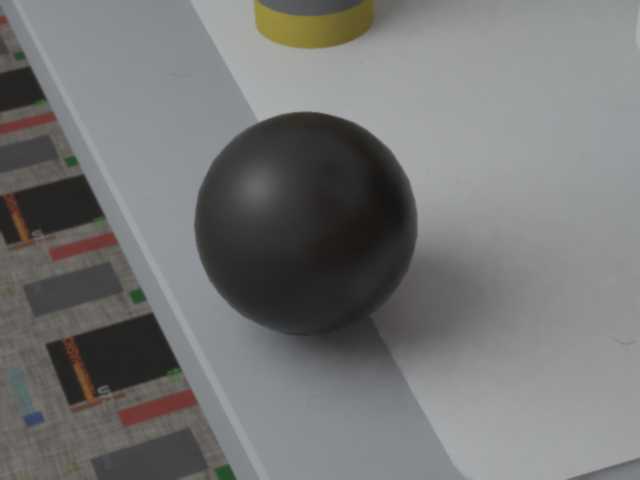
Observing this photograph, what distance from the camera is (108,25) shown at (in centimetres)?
58.8

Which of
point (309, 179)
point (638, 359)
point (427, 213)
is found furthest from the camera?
point (427, 213)

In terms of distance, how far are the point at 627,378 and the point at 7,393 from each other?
97.9cm

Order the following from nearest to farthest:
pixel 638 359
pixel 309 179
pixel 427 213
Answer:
pixel 309 179, pixel 638 359, pixel 427 213

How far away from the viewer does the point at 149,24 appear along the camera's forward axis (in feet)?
1.93

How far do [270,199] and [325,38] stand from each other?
19.0 cm

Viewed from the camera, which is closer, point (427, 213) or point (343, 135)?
point (343, 135)

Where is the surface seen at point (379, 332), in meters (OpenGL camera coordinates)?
(0.018, -0.028, -0.428)

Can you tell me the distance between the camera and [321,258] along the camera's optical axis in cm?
38.4

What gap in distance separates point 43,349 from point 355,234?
39.65 inches

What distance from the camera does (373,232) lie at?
38.9 centimetres

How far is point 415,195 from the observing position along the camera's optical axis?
0.48m

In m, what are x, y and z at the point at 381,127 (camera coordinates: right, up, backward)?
(0.023, 0.042, -0.515)

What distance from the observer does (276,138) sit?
0.39 meters

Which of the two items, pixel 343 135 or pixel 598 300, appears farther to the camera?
pixel 598 300

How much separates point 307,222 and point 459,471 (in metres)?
0.08

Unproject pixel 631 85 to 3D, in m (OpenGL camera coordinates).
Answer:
(0.119, 0.059, -0.532)

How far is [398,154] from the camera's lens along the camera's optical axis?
50.1 centimetres

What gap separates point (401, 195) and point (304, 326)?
0.154 ft

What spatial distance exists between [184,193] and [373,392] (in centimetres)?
12.1

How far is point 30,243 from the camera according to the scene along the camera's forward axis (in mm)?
1481

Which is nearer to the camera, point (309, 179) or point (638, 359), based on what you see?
point (309, 179)

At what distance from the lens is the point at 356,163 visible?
0.39 metres
